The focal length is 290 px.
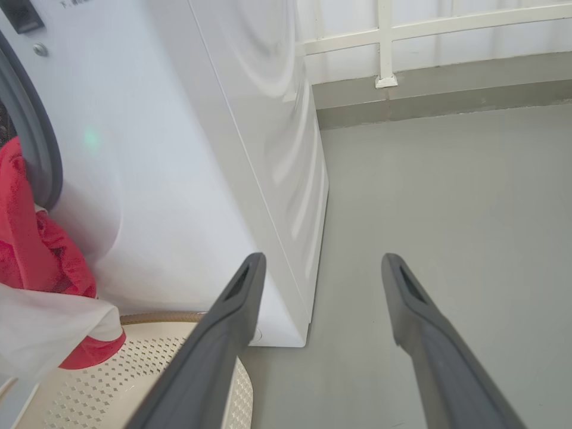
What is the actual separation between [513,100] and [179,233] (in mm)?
977

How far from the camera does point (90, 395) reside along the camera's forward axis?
0.444 metres

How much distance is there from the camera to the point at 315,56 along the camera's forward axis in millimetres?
954

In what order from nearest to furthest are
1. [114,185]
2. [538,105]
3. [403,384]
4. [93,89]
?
[93,89]
[114,185]
[403,384]
[538,105]

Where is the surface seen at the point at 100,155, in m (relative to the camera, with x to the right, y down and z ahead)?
(-0.155, -0.050, 0.256)

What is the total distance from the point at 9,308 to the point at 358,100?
88.9cm

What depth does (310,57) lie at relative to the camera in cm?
95.8

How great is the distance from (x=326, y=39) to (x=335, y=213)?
0.558 metres

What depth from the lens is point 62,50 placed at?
19.9 centimetres

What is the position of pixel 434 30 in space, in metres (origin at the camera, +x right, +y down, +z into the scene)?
(0.427, -0.535, 0.794)

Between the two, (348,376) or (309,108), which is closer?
(348,376)

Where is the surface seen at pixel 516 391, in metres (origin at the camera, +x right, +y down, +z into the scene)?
(0.285, 0.220, 0.326)

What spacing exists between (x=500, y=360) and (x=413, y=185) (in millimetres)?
402

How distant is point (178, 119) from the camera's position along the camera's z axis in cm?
20.0

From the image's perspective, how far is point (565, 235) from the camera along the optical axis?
0.459m

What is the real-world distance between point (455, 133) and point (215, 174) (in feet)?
2.560

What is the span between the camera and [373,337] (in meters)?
0.429

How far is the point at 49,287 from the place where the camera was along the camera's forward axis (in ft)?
1.021

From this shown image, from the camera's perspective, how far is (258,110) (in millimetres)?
302

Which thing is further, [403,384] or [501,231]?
[501,231]

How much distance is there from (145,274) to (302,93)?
36.8 centimetres

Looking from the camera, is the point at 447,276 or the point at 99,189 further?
the point at 447,276

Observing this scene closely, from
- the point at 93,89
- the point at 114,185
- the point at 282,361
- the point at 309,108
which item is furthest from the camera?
the point at 309,108
